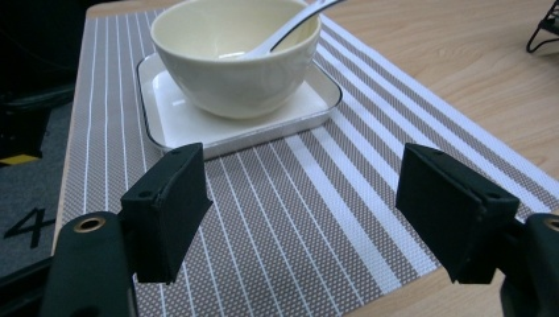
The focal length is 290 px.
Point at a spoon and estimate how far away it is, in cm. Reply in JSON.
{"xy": [274, 40], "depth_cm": 21.7}
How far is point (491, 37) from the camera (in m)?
0.342
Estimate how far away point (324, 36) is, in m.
0.346
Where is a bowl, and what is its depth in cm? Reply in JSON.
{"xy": [206, 31], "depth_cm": 24.5}
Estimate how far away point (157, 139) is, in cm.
20.6
